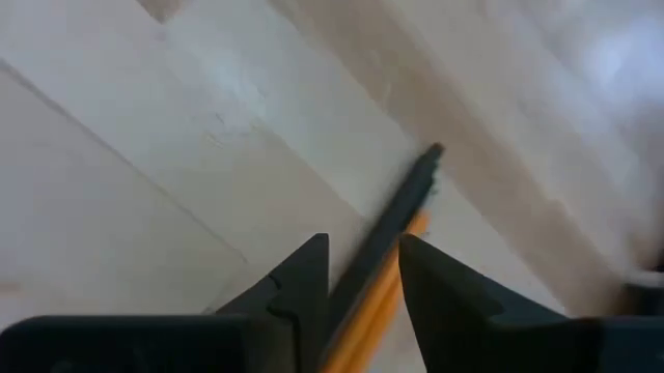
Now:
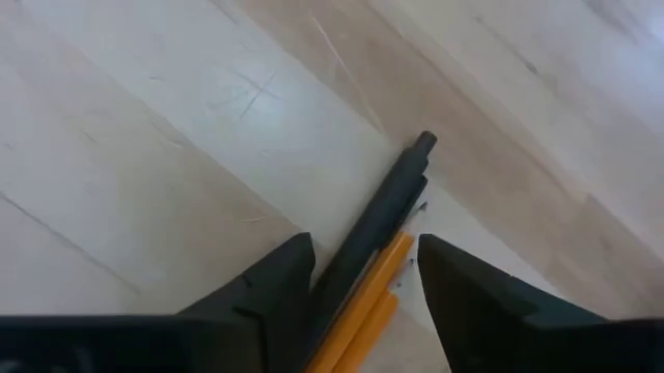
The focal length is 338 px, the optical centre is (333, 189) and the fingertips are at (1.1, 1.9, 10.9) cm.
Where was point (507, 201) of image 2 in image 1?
[496, 197]
